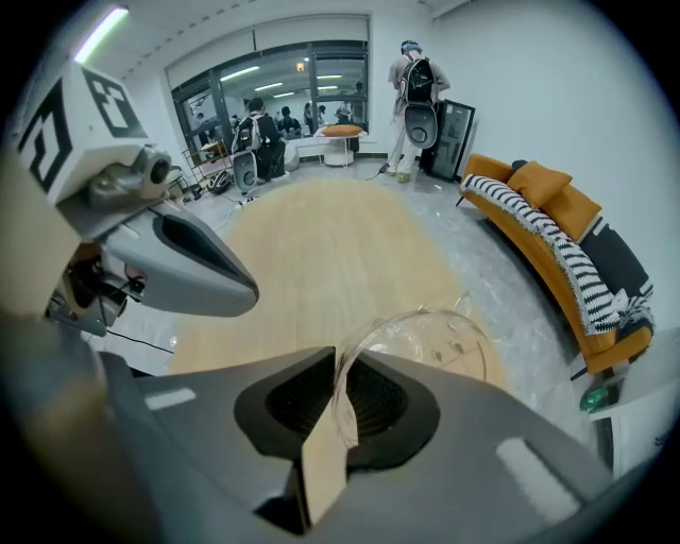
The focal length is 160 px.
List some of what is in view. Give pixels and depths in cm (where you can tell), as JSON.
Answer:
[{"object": "wooden tabletop", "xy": [318, 250], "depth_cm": 29.2}, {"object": "orange sofa", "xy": [563, 230]}]

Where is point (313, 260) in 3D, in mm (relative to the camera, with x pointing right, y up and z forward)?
(-50, 13, 275)

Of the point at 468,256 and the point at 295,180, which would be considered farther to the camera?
the point at 295,180

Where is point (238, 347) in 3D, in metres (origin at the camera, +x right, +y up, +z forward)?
(-0.139, -0.107, 0.179)

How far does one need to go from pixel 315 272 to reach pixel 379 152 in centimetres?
288.9

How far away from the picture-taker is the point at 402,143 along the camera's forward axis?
1.395 metres

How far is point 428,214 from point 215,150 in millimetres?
3188

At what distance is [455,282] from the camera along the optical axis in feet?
0.765

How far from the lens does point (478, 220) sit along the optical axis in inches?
44.69

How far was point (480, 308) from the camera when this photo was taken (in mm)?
639

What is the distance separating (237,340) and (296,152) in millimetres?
2668

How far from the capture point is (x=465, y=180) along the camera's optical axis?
101.6 centimetres

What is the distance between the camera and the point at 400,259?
10.58 inches

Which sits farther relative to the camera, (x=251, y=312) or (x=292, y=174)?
(x=292, y=174)

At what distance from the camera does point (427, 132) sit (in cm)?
113.6

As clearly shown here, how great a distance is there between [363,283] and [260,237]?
0.816 feet

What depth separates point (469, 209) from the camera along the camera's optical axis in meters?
1.249

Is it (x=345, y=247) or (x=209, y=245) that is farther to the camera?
(x=345, y=247)
